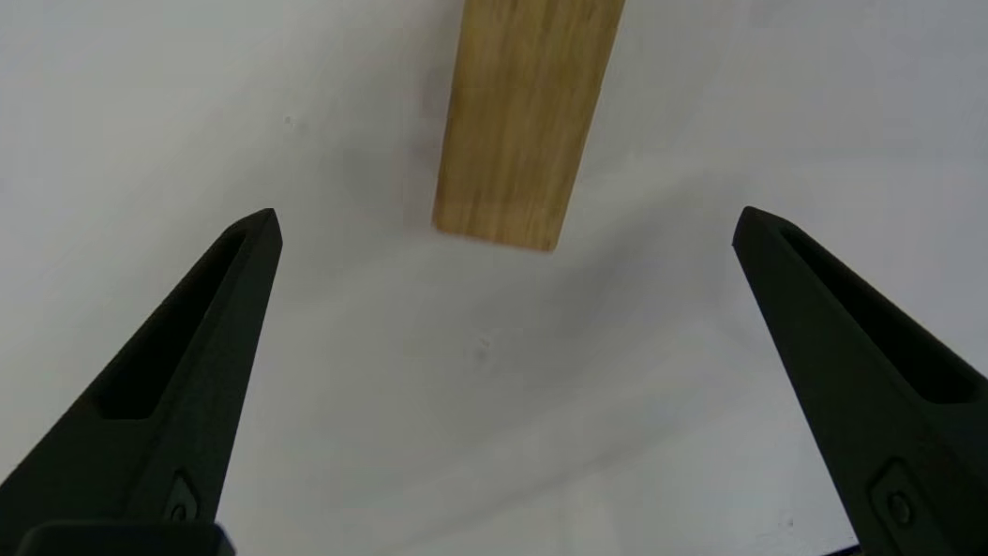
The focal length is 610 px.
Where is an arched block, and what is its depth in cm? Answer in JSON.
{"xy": [531, 106], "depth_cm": 12.2}
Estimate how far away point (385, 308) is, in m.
0.187
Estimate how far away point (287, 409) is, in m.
0.211
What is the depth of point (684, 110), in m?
0.151
